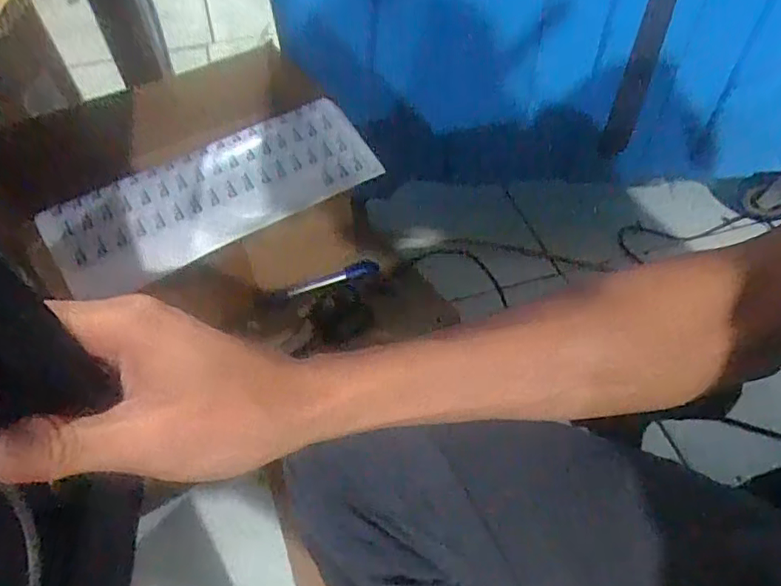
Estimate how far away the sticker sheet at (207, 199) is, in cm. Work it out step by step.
Opposite edges: (54, 264), (364, 140)
Physical size ≈ 27.2 cm
Size in the image = √((364 − 54)² + (264 − 140)²) = 334 px
Focal length ≈ 570 px
Depth = focal length × physical size ÷ size in the image = 570 × 27.2 ÷ 334 = 46.4 cm
